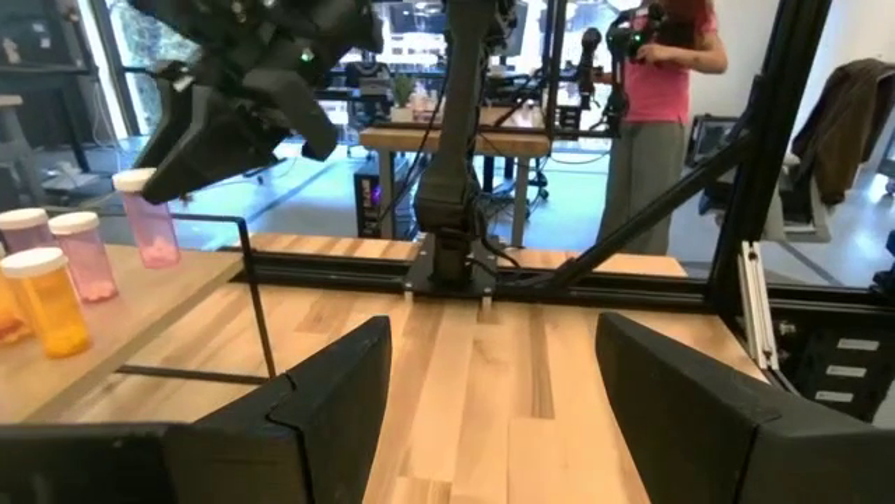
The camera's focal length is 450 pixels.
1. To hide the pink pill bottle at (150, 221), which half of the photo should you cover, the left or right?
left
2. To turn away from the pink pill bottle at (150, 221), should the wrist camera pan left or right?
right
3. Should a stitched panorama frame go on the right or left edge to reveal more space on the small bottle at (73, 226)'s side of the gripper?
left
